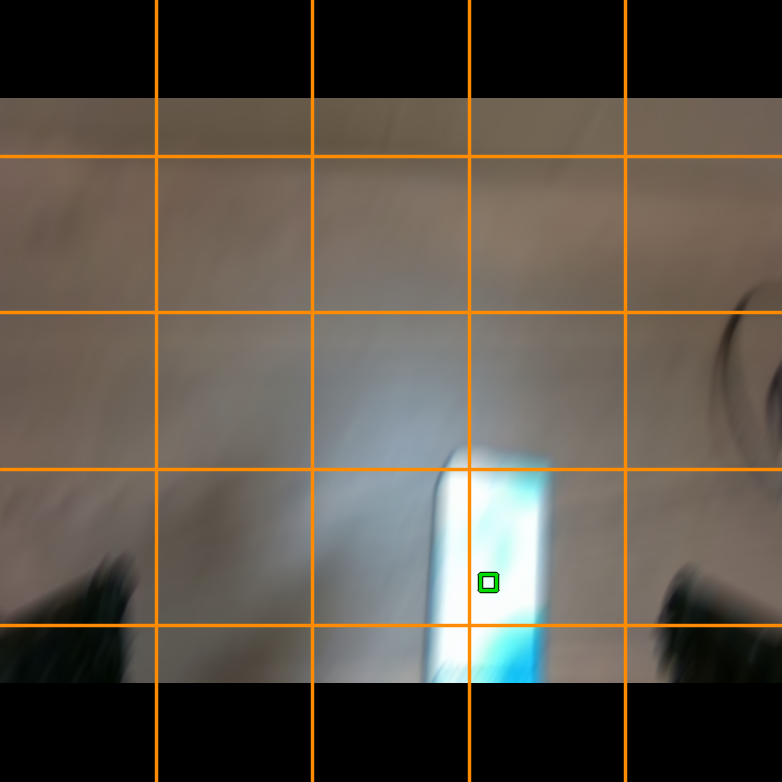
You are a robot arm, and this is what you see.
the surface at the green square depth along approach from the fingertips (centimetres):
22.5
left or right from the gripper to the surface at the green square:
right
